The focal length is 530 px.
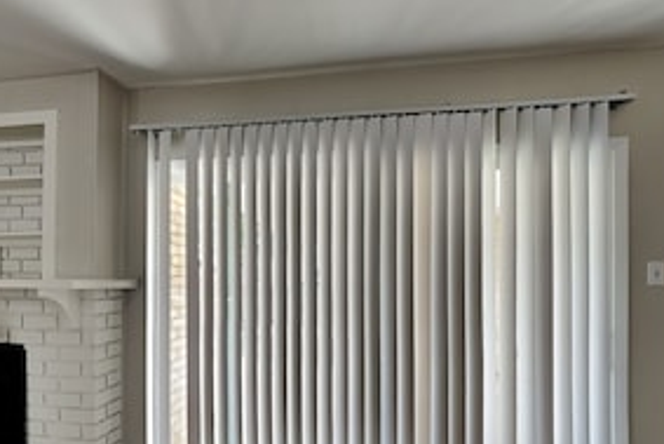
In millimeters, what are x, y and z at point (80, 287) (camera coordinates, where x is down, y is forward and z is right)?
(328, 2464, -1179)

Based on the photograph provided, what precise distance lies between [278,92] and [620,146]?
1612mm

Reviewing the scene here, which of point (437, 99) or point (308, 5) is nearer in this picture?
point (308, 5)

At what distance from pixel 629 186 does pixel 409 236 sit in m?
0.99

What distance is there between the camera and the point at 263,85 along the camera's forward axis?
2796 millimetres

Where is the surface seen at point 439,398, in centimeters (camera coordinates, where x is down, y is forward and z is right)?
(83, 237, 50)

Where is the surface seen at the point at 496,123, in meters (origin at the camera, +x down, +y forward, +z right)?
(-0.42, 2.54, 0.75)

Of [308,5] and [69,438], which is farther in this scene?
[69,438]

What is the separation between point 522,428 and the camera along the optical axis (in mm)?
2313

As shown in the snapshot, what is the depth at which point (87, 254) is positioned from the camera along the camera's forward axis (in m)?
2.59

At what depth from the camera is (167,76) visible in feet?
9.17

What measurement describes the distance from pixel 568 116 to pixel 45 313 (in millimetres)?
2693

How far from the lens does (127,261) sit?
9.32 ft

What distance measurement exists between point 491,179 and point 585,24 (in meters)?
0.69

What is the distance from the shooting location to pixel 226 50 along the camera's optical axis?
250cm

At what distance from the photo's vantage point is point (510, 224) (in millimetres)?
2442

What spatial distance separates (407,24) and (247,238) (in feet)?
3.88

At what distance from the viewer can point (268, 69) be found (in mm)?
2716

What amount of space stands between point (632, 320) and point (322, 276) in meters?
1.41

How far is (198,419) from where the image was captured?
2575 millimetres

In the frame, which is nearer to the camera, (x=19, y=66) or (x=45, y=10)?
(x=45, y=10)
